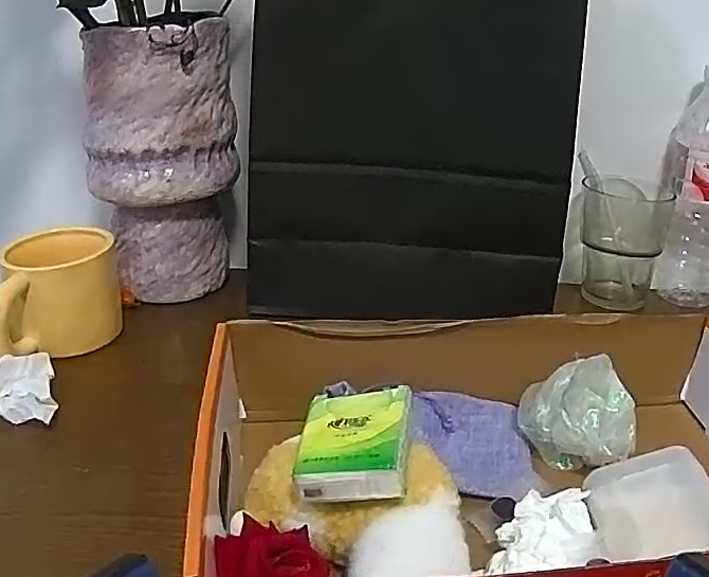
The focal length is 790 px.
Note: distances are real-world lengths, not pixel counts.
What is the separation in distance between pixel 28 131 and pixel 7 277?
0.816 ft

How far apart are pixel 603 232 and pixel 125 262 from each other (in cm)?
42.0

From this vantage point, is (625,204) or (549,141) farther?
(625,204)

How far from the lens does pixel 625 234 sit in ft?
2.19

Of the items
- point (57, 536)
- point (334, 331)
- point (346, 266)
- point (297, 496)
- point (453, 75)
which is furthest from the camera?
point (346, 266)

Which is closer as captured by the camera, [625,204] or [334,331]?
[334,331]

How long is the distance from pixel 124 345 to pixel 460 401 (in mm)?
275

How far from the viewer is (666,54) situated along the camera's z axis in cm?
66.6

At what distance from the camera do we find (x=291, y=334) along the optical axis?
1.601 feet

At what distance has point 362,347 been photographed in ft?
1.62

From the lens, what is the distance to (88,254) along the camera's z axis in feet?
2.08

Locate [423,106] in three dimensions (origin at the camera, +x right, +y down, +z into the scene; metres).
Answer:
(0.052, -0.141, 0.600)

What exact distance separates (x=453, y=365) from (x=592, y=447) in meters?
0.11

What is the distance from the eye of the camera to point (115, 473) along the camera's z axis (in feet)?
1.50

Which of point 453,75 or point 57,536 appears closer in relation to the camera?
point 57,536

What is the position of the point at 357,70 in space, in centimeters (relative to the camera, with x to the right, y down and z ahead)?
(0.0, -16.9, 59.6)

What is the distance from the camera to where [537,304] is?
64.3cm

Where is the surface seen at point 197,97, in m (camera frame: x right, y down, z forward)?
(-0.127, -0.154, 0.618)

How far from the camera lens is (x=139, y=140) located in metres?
0.61

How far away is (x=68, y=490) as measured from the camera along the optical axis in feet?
1.44

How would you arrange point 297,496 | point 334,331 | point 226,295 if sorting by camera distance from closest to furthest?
point 297,496 < point 334,331 < point 226,295

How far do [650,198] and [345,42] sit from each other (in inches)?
13.19

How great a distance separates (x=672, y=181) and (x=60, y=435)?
0.56 metres
